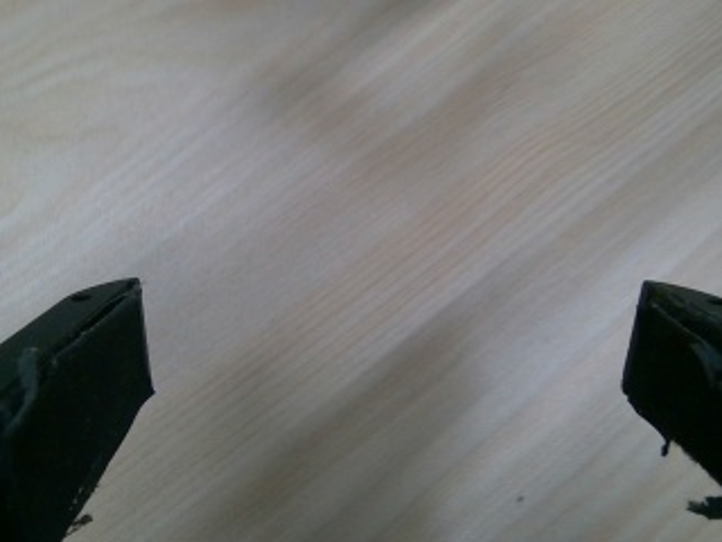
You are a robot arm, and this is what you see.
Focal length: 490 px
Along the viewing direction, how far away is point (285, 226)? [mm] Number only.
136
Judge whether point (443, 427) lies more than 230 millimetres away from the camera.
No
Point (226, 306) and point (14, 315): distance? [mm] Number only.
54
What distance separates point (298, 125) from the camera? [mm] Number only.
143
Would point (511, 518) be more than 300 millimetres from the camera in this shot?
No
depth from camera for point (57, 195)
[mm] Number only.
130
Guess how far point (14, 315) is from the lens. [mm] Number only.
122
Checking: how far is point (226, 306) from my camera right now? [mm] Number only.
130
